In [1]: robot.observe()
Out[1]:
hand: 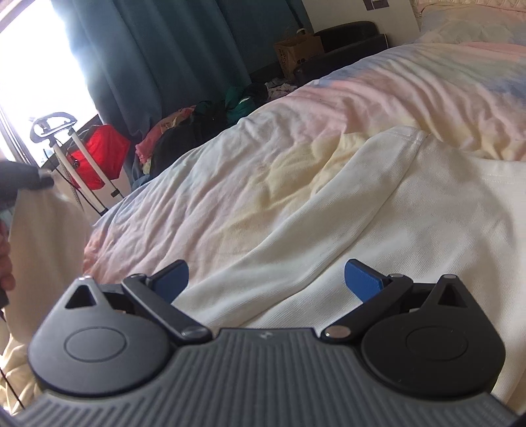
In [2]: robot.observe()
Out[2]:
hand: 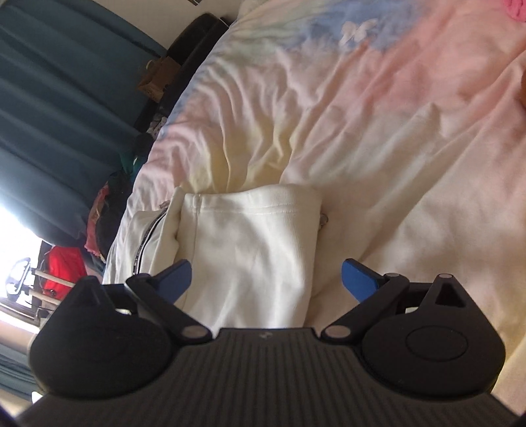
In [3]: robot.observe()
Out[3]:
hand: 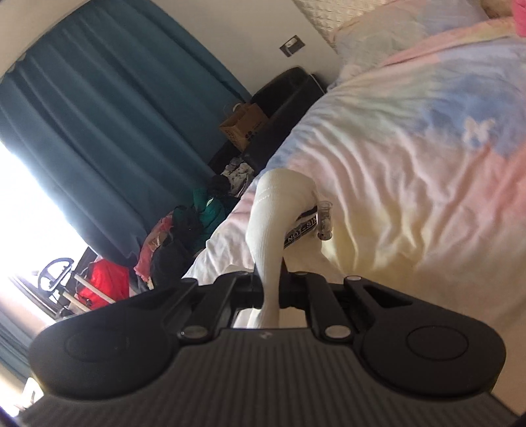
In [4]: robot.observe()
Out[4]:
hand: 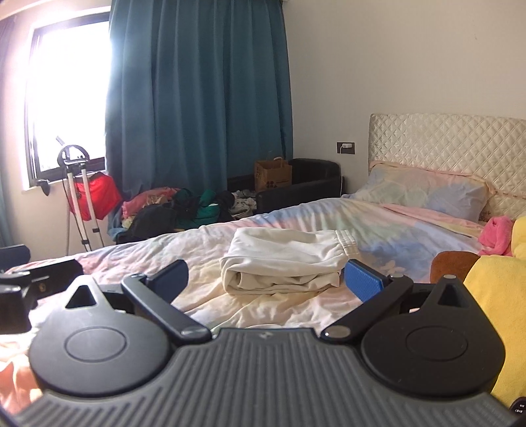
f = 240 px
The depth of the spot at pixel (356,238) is 29.9 inches.
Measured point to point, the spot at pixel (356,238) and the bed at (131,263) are 28.3 inches apart.
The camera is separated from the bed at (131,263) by 26.1 inches.
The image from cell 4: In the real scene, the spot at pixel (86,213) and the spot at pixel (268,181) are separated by 51.6 inches, point to point.
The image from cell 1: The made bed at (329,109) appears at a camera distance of 16.7 inches.
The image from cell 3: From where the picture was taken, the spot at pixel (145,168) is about 56.7 inches away.
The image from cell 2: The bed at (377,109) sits 8.0 inches from the camera.
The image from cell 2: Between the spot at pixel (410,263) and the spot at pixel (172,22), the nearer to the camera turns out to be the spot at pixel (410,263).
